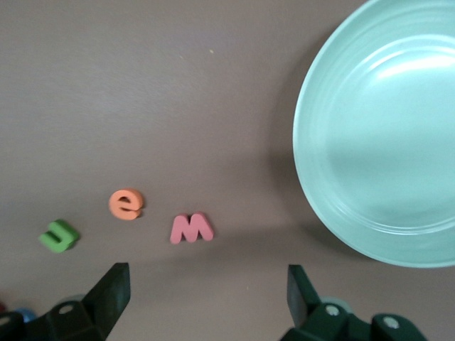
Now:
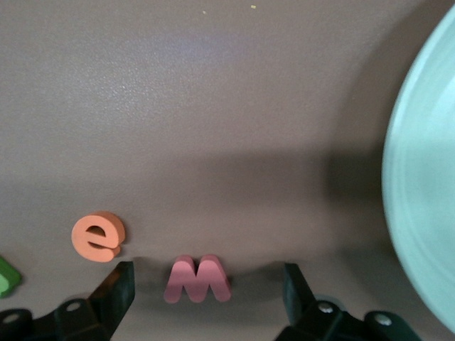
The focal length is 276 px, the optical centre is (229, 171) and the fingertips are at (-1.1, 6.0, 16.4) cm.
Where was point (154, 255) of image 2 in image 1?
[162, 214]
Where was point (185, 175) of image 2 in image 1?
[178, 161]
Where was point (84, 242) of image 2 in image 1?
[117, 208]
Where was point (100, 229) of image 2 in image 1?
[127, 198]
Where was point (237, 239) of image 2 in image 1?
[214, 200]
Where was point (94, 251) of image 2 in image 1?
[124, 213]
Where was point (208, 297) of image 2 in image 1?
[198, 238]
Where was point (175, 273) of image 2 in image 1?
[176, 224]
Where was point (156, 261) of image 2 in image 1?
[164, 217]
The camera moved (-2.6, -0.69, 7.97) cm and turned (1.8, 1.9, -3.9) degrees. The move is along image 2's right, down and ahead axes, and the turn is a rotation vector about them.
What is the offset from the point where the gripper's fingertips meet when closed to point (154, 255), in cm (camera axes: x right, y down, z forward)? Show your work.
Match in image 1: (162, 214)
Lens distortion: small
With the camera's turn undone = (162, 214) rotated by (-1.8, -1.9, 3.9) degrees = (149, 218)
Disparity in y = 218 − 255 = -37 px
Pixels from centre = 218 − 171 = 47 px
Depth = (focal length × move down − pixels from centre × move ahead) / disparity = (276 × (-0.69) − 47 × 7.97) / (-37) = (-190.44 − 374.59) / (-37) = -565.03 / (-37) = 15.3 cm
Right of the camera = (x − centre x) × depth / focal length = (154 − 229) × 15.3 / 276 = -4.2 cm
Down from the camera = (y − centre y) × depth / focal length = (255 − 171) × 15.3 / 276 = 4.7 cm
From the fingertips = (right, down, depth) − fingertips = (-4.2, 4.7, 15.3) − (-1.1, 6.0, 16.4) = (-3.1, -1.3, -1.1) cm
If I closed now, would that point be between the fingertips? maybe
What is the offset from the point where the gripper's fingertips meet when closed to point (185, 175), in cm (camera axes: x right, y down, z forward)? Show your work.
Match in image 1: (178, 161)
Lens distortion: small
With the camera's turn undone = (178, 161) rotated by (-1.8, -1.9, 3.9) degrees = (169, 166)
Disparity in x = 169 − 185 = -16 px
Pixels from centre = 169 − 229 = -60 px
Depth = (focal length × move right − pixels from centre × move ahead) / disparity = (276 × (-2.6) − (-60) × 7.97) / (-16) = (-717.6 − (-478.2)) / (-16) = -239.4 / (-16) = 15.0 cm
Right of the camera = (x − centre x) × depth / focal length = (185 − 229) × 15.0 / 276 = -2.4 cm
Down from the camera = (y − centre y) × depth / focal length = (175 − 171) × 15.0 / 276 = 0.2 cm
From the fingertips = (right, down, depth) − fingertips = (-2.4, 0.2, 15.0) − (-1.1, 6.0, 16.4) = (-1.3, -5.8, -1.4) cm
If I closed now, would that point be between the fingertips? no
